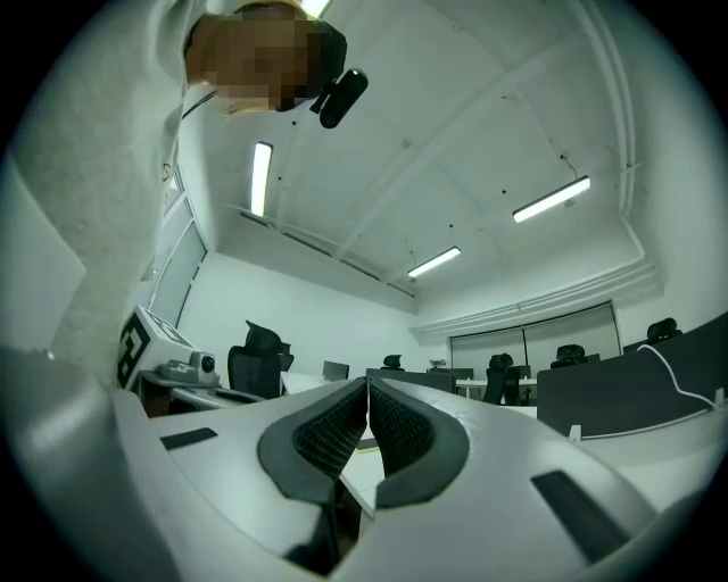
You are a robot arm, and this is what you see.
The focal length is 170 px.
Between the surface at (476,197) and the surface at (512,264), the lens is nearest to the surface at (476,197).
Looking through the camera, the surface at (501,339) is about 3.29 m away.
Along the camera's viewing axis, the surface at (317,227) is 3.68 m out.
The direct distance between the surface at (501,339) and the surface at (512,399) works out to 1.78 m.
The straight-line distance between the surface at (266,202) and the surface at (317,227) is 1.26 m.
